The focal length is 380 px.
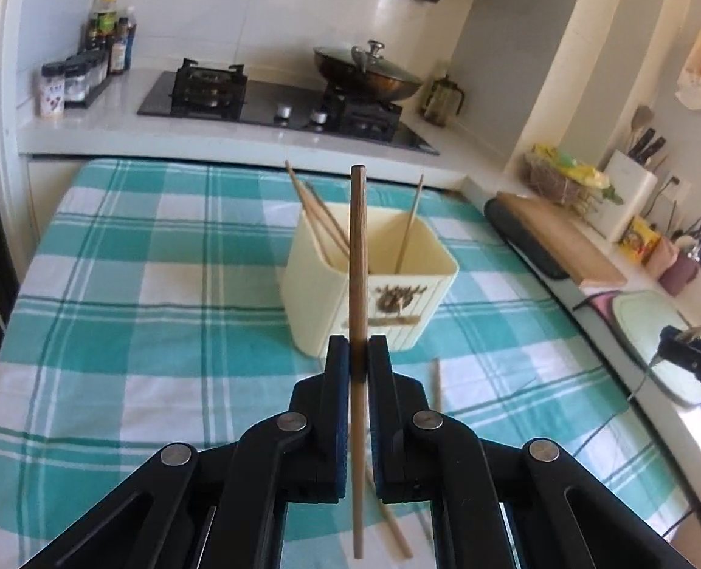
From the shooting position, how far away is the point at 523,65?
3.032ft

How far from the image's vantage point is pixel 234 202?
0.60 metres

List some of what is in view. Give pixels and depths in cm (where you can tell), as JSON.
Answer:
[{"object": "brown wooden chopstick", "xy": [357, 275]}, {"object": "checked tablecloth", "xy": [126, 311], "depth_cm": 37.2}]

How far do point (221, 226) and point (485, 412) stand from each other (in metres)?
0.45

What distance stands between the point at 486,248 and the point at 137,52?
1158 mm

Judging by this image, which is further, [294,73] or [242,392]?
[294,73]

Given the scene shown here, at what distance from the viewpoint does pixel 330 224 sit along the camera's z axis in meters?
0.42

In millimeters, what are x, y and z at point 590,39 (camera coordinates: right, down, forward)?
(737, -726, 785)

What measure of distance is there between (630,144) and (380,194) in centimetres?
83.2

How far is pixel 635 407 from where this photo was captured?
1.599 feet

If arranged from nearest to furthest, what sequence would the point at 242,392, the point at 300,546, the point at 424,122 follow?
the point at 300,546
the point at 242,392
the point at 424,122

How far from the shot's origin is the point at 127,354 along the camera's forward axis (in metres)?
0.33

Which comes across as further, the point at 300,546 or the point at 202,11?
the point at 202,11

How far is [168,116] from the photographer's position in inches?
25.74

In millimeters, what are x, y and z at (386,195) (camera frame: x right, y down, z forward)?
(77, -188, 777)

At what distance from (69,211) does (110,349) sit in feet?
0.91

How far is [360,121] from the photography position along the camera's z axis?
945 mm

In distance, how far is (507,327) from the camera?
0.56 metres
